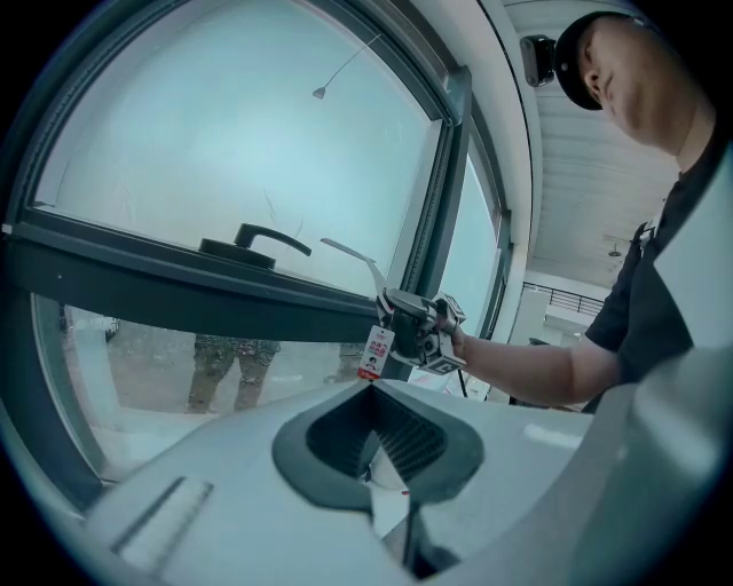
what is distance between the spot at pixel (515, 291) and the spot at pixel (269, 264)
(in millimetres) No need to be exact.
Around 3170 millimeters.

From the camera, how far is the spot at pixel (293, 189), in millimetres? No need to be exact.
I'd say 276 millimeters.

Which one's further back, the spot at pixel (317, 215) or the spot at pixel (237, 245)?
The spot at pixel (317, 215), by depth.

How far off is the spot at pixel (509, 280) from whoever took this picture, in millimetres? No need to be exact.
It's about 2333 millimeters away.

